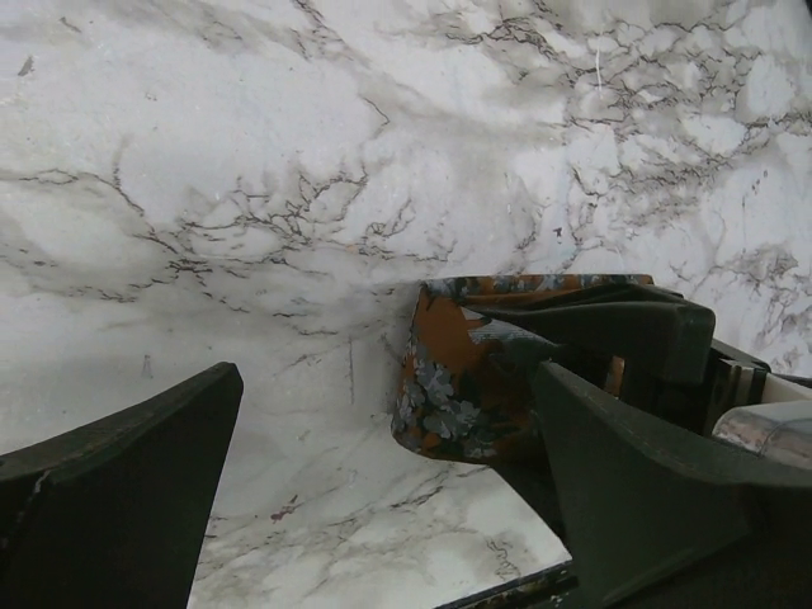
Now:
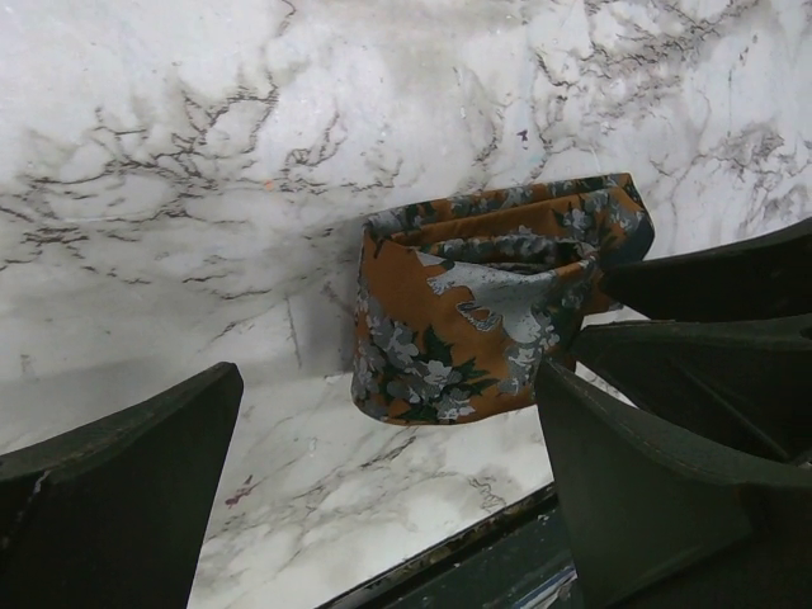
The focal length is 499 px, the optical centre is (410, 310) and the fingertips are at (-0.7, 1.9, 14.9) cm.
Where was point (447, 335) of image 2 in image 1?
[479, 380]
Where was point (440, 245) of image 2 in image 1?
[482, 308]
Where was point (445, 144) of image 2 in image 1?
[493, 231]
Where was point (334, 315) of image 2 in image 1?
[386, 362]
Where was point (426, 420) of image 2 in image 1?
[454, 456]
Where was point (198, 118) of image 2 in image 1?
[307, 191]
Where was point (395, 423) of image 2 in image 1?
[426, 456]
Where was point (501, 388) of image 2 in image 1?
[522, 437]
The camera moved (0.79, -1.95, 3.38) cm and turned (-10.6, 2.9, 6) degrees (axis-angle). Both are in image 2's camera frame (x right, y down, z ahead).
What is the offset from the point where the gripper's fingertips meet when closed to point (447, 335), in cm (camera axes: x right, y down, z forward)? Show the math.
Same point in image 1: (479, 380)
Lens distortion: small
Corrected for the turn = (479, 380) rotated by (10.6, -2.9, -6) degrees = (455, 281)
Disparity in y = 281 - 335 = -54 px
Pixels from centre = 281 - 310 = -29 px
Depth = (focal length * move down - pixels from centre * move ahead) / disparity = (499 * (-1.95) - (-29) * 3.38) / (-54) = (-973.05 - (-98.02)) / (-54) = -875.03 / (-54) = 16.2 cm
Right of the camera = (x - centre x) * depth / focal length = (447 - 410) * 16.2 / 499 = 1.2 cm
Down from the camera = (y - centre y) * depth / focal length = (335 - 310) * 16.2 / 499 = 0.8 cm
From the fingertips = (right, down, depth) - fingertips = (1.2, 0.8, 16.2) - (-0.7, 1.9, 14.9) = (1.9, -1.1, 1.3) cm
Would closing now pinch that exact spot? no
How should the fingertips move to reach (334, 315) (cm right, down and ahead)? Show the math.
Same point in image 1: (386, 362)
Lens distortion: small
Corrected for the turn = (386, 362) rotated by (10.6, -2.9, -6) degrees = (361, 273)
Disparity in y = 273 - 315 = -42 px
Pixels from centre = 273 - 310 = -37 px
Depth = (focal length * move down - pixels from centre * move ahead) / disparity = (499 * (-1.95) - (-37) * 3.38) / (-42) = (-973.05 - (-125.06)) / (-42) = -847.99 / (-42) = 20.2 cm
Right of the camera = (x - centre x) * depth / focal length = (334 - 410) * 20.2 / 499 = -3.1 cm
Down from the camera = (y - centre y) * depth / focal length = (315 - 310) * 20.2 / 499 = 0.2 cm
From the fingertips = (right, down, depth) - fingertips = (-3.1, 0.2, 20.2) - (-0.7, 1.9, 14.9) = (-2.4, -1.7, 5.3) cm
Would closing now pinch that exact spot? no
